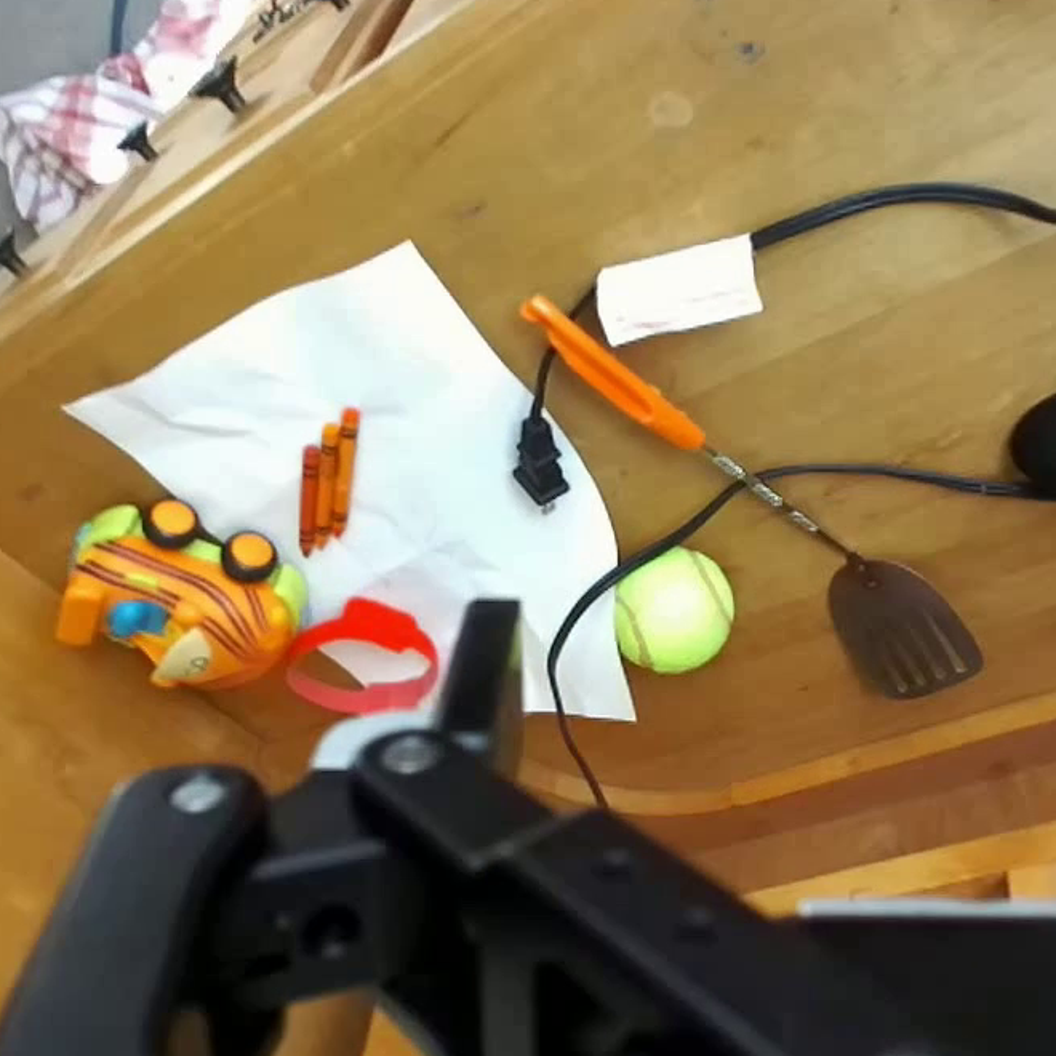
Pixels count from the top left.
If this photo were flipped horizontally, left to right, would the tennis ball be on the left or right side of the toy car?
Left.
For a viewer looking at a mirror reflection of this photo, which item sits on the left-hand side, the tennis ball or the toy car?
The tennis ball.
